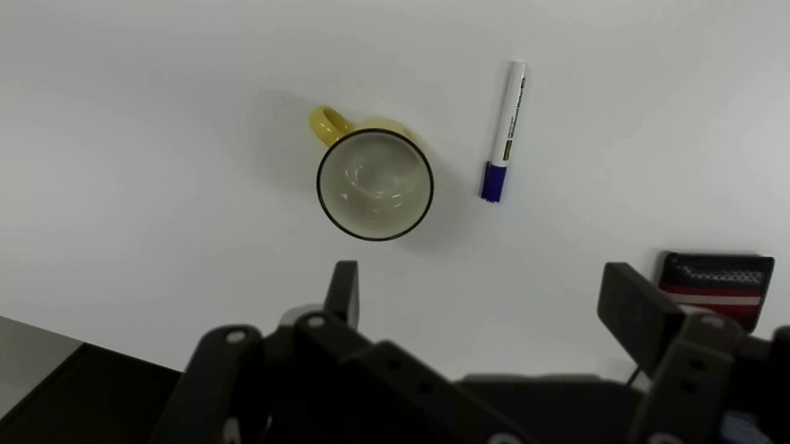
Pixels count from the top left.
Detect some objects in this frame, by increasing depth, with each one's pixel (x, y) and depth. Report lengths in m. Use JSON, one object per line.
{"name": "white and blue marker", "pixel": [495, 170], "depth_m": 0.434}
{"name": "yellow mug", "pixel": [375, 179], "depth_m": 0.448}
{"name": "black and red wallet", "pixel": [735, 287], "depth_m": 0.461}

